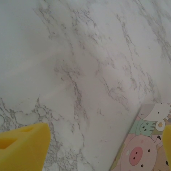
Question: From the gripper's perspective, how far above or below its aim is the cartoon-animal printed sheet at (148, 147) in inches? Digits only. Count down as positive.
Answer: +4.3

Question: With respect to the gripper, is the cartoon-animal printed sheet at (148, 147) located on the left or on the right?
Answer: right

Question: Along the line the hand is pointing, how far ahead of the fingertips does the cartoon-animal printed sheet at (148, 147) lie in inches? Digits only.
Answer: 2.8

